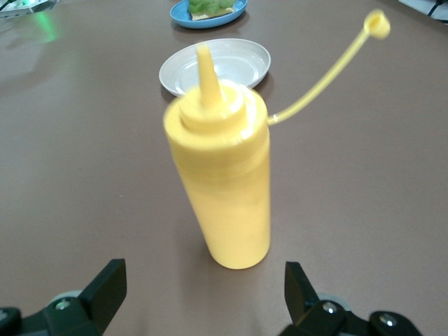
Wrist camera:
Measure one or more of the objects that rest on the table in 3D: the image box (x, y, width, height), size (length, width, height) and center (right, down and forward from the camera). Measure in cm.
1. yellow squeeze bottle: [164, 45, 106, 224], [5.6, 4.0, 18.7], [0.5, 2.2, 20.0] cm

